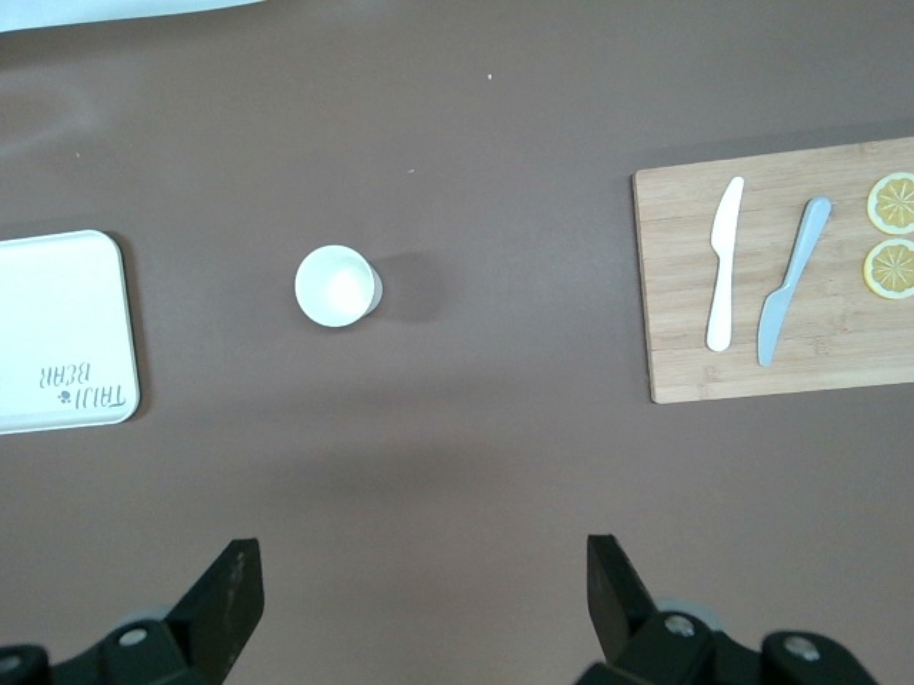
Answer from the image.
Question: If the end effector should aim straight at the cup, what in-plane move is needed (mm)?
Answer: left 106, up 73

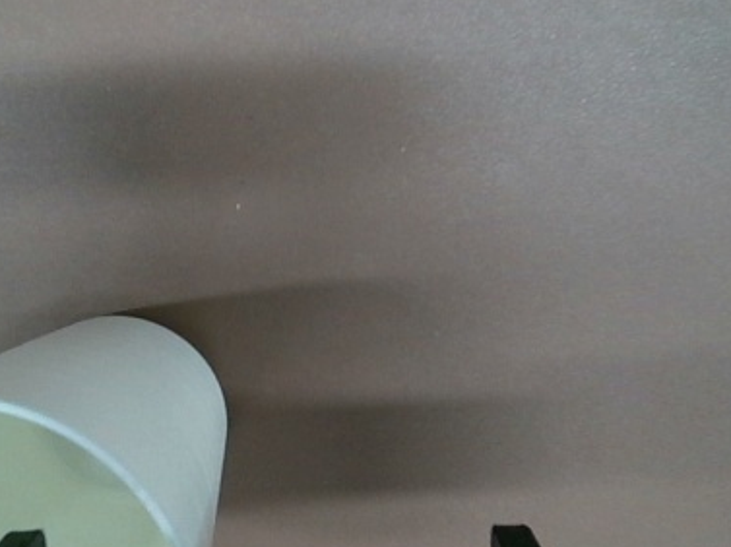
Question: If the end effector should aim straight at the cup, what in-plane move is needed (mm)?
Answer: left 27, up 37

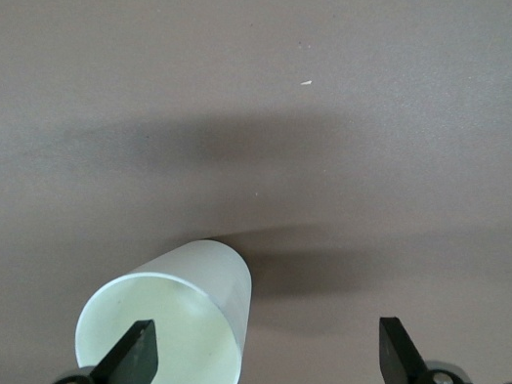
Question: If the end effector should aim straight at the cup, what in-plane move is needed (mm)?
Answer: left 43, down 37

